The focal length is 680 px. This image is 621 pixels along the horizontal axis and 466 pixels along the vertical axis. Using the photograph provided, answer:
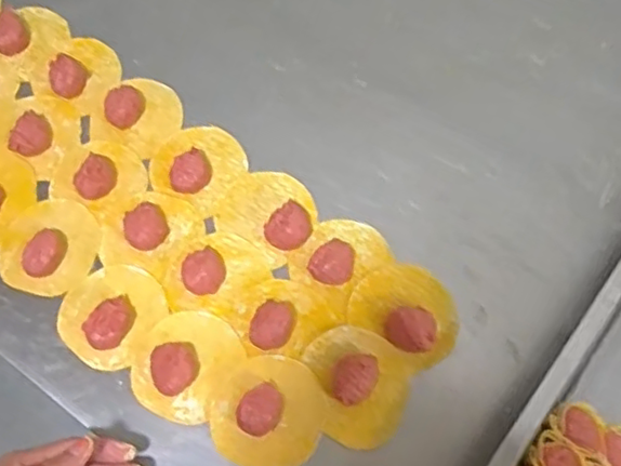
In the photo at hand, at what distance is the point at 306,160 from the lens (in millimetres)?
586

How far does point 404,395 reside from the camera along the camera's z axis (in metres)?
0.512

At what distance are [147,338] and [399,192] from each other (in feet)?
0.784

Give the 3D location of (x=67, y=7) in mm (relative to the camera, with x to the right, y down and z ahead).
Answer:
(-233, -217, 629)

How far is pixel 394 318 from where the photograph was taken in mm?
519

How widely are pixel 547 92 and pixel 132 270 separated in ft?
1.250

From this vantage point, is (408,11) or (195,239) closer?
(195,239)

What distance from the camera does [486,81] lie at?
0.607 meters

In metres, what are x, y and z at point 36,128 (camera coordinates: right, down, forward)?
(-0.241, -0.092, 0.572)

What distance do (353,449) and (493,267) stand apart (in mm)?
182

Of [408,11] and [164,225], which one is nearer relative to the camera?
[164,225]

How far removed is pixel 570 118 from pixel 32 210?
1.511 feet

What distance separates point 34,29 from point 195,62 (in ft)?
0.509

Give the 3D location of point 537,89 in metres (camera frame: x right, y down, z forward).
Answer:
(0.190, -0.123, 0.606)

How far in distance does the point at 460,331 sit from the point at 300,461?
6.06 inches

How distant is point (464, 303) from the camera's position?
545 millimetres

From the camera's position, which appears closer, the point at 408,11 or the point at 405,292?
the point at 405,292

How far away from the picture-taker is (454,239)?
22.34 inches

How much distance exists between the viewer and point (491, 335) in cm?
53.5

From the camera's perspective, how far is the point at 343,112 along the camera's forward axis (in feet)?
1.976

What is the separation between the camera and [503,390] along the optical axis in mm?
522
